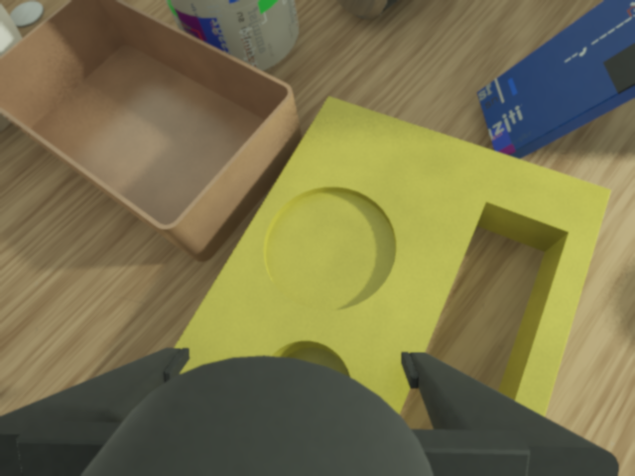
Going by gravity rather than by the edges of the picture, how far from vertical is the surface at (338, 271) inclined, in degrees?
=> About 90 deg.
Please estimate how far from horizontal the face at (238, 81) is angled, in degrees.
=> About 90 deg.
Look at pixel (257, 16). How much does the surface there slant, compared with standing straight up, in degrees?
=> About 0 deg.
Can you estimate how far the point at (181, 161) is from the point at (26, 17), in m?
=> About 0.17m.
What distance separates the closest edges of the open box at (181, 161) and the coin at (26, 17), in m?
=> About 0.07m.
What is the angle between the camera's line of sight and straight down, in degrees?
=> About 23 deg.
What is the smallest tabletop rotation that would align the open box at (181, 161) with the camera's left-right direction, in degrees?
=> About 36 deg.
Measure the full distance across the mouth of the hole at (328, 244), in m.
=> About 0.05m.
